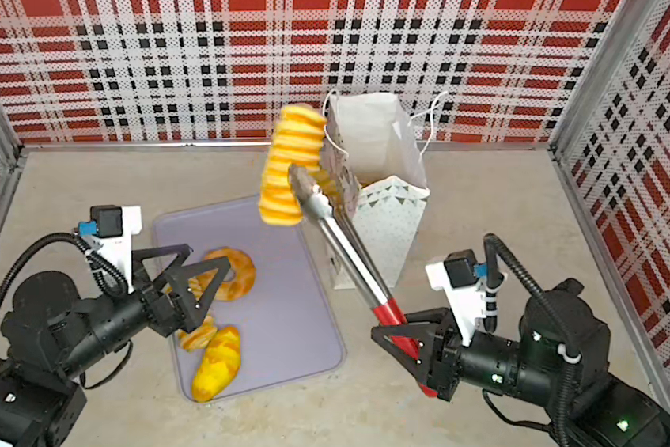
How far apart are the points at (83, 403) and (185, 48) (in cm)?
72.0
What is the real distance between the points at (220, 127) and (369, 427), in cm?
69.7
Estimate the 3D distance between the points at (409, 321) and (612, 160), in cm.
70.5
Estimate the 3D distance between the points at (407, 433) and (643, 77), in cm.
73.6
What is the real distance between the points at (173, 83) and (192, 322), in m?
0.685
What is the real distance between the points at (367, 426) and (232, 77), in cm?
69.4
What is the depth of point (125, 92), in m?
1.187
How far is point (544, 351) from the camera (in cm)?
53.0
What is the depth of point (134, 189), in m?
1.168
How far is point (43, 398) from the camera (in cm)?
53.7
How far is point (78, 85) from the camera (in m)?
1.166
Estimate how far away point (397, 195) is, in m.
0.854
